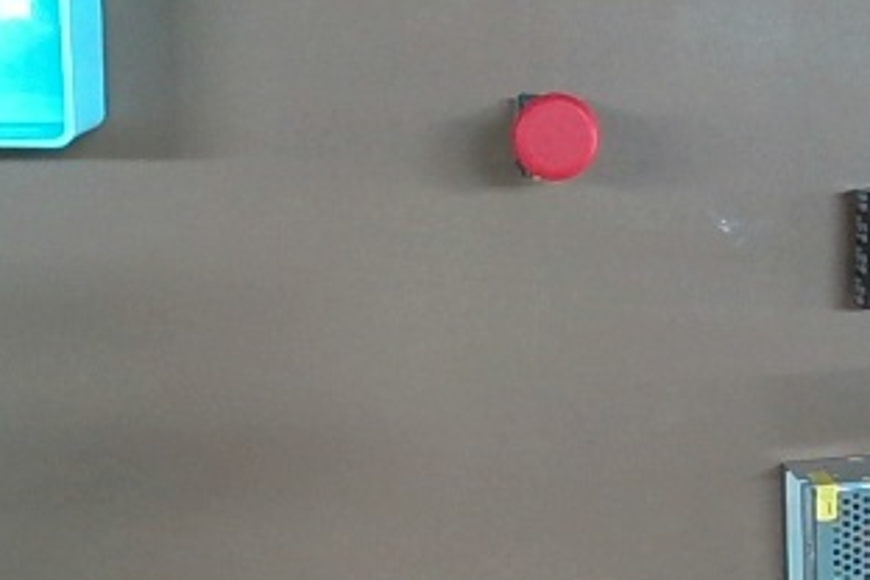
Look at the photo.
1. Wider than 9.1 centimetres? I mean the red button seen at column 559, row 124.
No.
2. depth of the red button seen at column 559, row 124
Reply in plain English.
The red button seen at column 559, row 124 has a depth from the camera of 47.9 centimetres.
